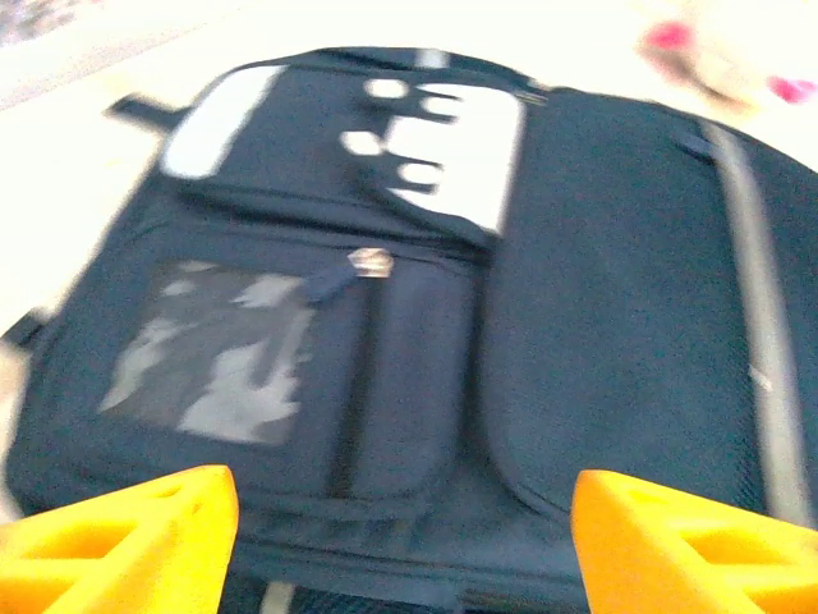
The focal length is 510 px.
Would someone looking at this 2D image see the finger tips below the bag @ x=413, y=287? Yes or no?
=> yes
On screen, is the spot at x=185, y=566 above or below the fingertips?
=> below
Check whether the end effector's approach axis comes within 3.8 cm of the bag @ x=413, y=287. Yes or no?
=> yes
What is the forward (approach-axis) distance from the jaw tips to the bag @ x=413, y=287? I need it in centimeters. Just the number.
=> 13.4
